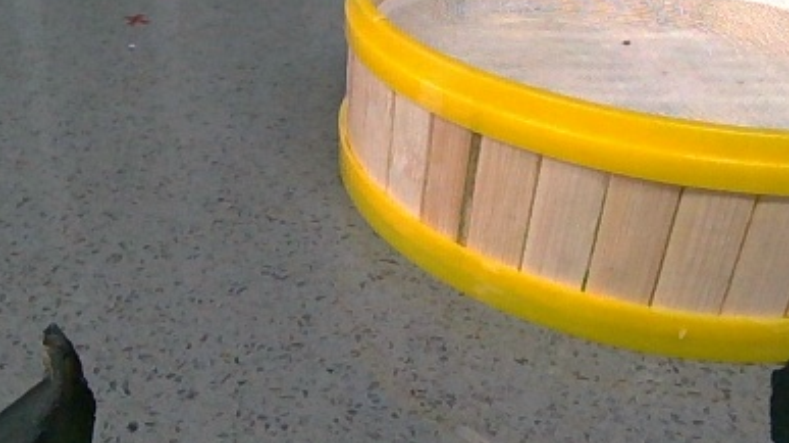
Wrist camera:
does the gripper need to shift right to line up with the yellow-rimmed wooden steamer basket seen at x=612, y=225
(Y/N)
Y
how far forward must the claw go to be level with the yellow-rimmed wooden steamer basket
I need it in cm. Tell me briefly.
Estimated 10.4 centimeters.
